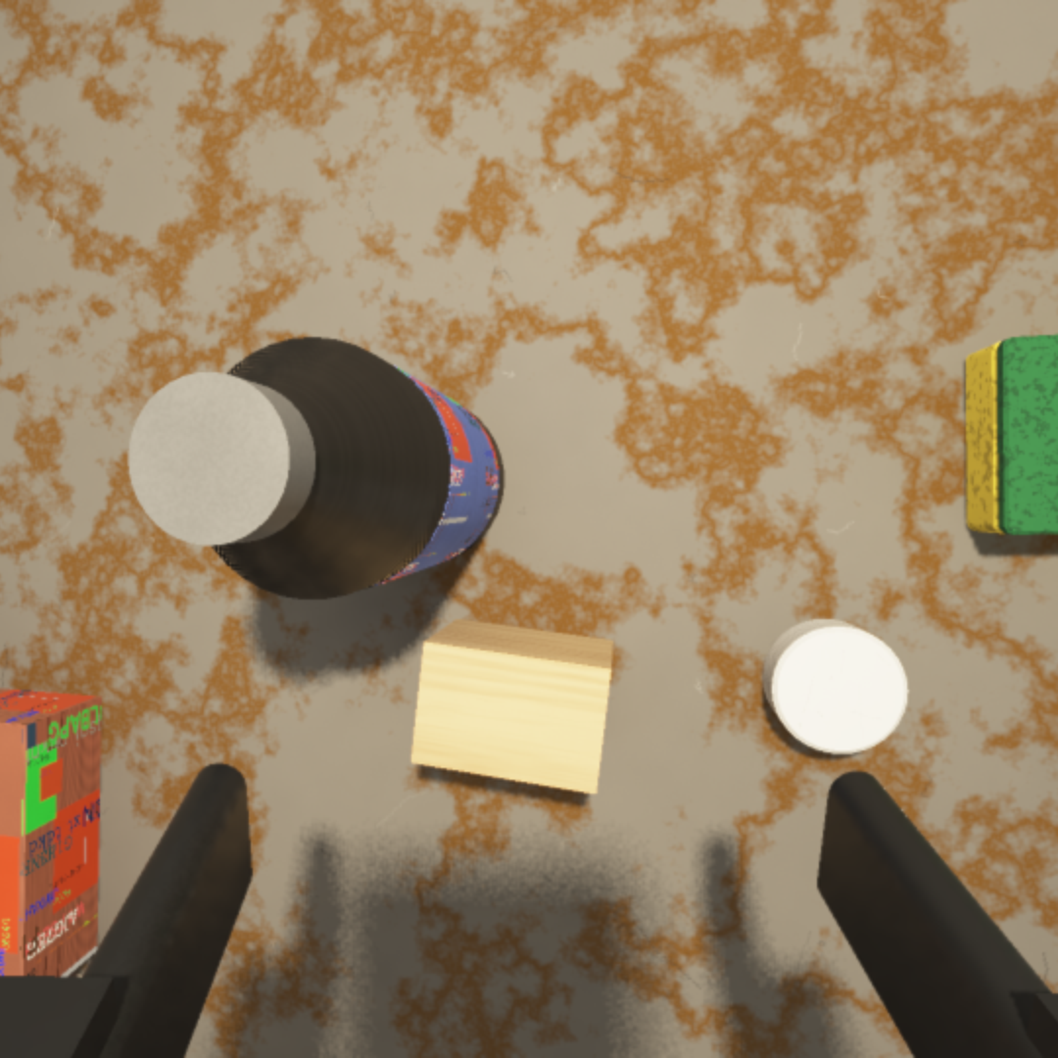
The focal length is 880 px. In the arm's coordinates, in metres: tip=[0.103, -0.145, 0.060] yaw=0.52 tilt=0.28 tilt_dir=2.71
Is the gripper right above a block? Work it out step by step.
Block: at (514, 704)
Going straight down, the gripper lands at: (573, 684)
Error right in the picture ≈ -0.017 m
Error up in the picture ≈ -0.008 m
Picture right, in the arm's axes = (cos(yaw), sin(yaw)) = (cos(0.52), sin(0.52)) = (0.868, 0.497)
Picture up, in the arm's axes = (-sin(yaw), cos(yaw)) = (-0.497, 0.868)
Move = error right × picture right + error up × picture up = -0.017 × (0.868, 0.497) + (-0.008) × (-0.497, 0.868) = (-0.011, -0.015) m
Goal = tip + move = (0.103, -0.145) + (-0.011, -0.015) = (0.092, -0.160) m
Length of the move = √((-0.011)² + (-0.015)²) = 0.019 m
Lined up (within 0.02 m)? 0.019 < 0.02, so yes
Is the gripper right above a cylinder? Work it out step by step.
Cylinder: at (835, 686)
Going straight down, the gripper lands at: (573, 684)
Error right in the picture ≈ 0.078 m
Error up in the picture ≈ -0.003 m
Picture right, in the arm's axes = (cos(yaw), sin(yaw)) = (cos(0.52), sin(0.52)) = (0.868, 0.497)
Picture up, in the arm's axes = (-sin(yaw), cos(yaw)) = (-0.497, 0.868)
Move = error right × picture right + error up × picture up = 0.078 × (0.868, 0.497) + (-0.003) × (-0.497, 0.868) = (0.069, 0.036) m
Goal = tip + move = (0.103, -0.145) + (0.069, 0.036) = (0.172, -0.109) m
Length of the move = √(0.069² + 0.036²) = 0.078 m
Lined up (within 0.02 m)? 0.078 ≥ 0.02, so no
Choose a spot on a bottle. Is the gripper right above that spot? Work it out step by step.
Bottle: at (345, 473)
Going straight down, the gripper lands at: (573, 684)
Error right in the picture ≈ -0.041 m
Error up in the picture ≈ 0.058 m
Picture right, in the arm's axes = (cos(yaw), sin(yaw)) = (cos(0.52), sin(0.52)) = (0.868, 0.497)
Picture up, in the arm's axes = (-sin(yaw), cos(yaw)) = (-0.497, 0.868)
Move = error right × picture right + error up × picture up = -0.041 × (0.868, 0.497) + 0.058 × (-0.497, 0.868) = (-0.064, 0.030) m
Goal = tip + move = (0.103, -0.145) + (-0.064, 0.030) = (0.039, -0.115) m
Length of the move = √((-0.064)² + 0.030²) = 0.071 m
Lined up (within 0.02 m)? 0.071 ≥ 0.02, so no
